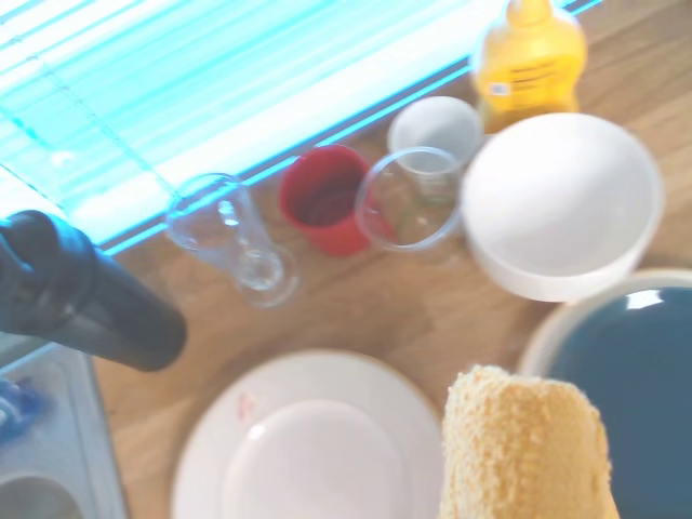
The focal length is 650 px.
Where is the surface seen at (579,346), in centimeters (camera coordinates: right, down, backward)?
(19.2, 7.1, -55.9)

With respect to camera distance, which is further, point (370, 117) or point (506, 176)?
point (370, 117)

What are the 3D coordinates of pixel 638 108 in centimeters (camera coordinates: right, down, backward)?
(28.0, -15.3, -64.7)

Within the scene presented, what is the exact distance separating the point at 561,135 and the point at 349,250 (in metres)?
0.22

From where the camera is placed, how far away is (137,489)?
61.5 centimetres

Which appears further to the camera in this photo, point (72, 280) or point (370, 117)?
point (370, 117)

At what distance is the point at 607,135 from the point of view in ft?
1.79

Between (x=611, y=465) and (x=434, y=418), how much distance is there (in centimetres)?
14.5

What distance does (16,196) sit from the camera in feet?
2.50

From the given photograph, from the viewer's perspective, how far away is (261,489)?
22.95 inches

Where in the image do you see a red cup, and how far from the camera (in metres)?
[323,200], 0.654 metres

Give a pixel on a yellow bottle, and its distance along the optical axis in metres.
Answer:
[530, 53], 0.549 metres

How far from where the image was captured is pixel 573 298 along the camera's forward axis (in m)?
0.56

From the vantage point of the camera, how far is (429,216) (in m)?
0.64

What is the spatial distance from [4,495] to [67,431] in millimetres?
88

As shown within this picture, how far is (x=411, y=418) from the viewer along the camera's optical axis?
1.864 feet

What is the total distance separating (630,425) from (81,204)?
64.8cm

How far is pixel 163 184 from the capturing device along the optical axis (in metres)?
0.76
